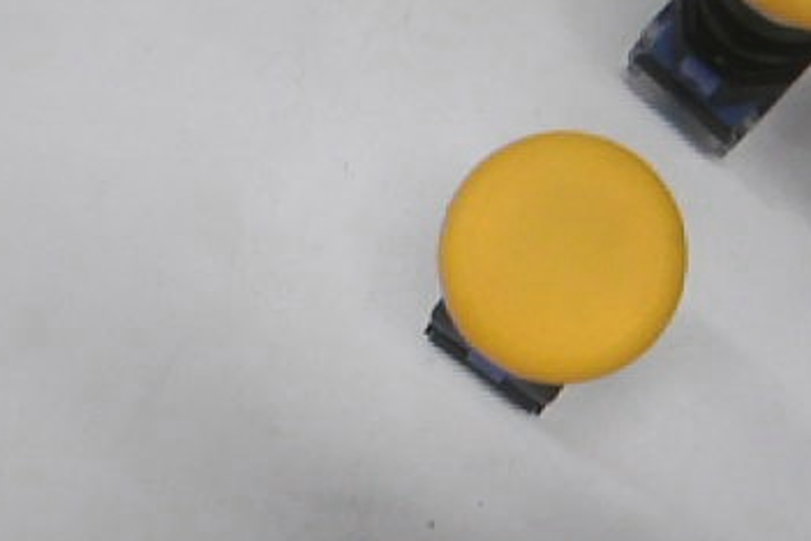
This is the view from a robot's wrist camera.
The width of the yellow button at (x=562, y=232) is 4 cm.
